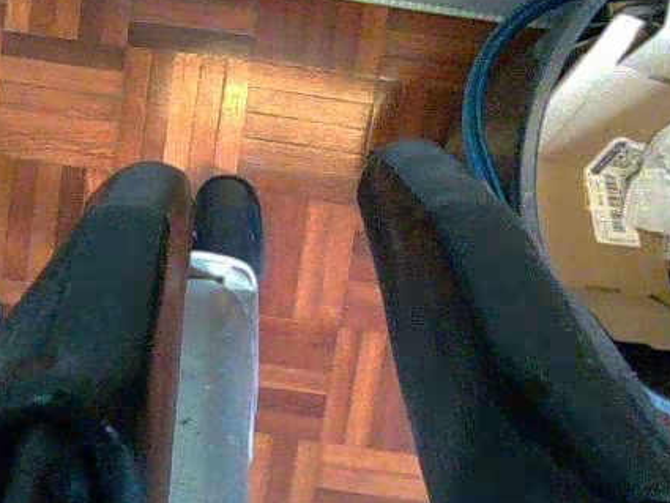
Q: Do you think pixel [35, 212] or pixel [487, 251] is closer to the camera? Return JSON.
A: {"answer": "pixel [487, 251]"}
Q: What's the depth to pixel [276, 48]? (in centimeters) Roughly is fine. Return JSON.
A: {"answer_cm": 62}
Q: Pixel [487, 251] is how far from pixel [279, 74]? (in centimeters) Roughly is fine. Return JSON.
A: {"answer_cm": 59}
Q: I need to know if pixel [368, 210] is closer than 14 centimetres to the camera. Return JSON.
A: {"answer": true}
Q: what is distance of pixel [346, 276] to the camera
(in centimeters) Roughly is fine. Return JSON.
A: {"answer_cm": 66}
Q: how far is it pixel [35, 212] to pixel [276, 48]
(in centimeters) Roughly is fine. Return JSON.
A: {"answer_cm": 29}
Q: How far apart, point to point, are pixel [368, 210] and pixel [346, 276]? (in centimeters) Roughly is fine. Return JSON.
A: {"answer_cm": 55}
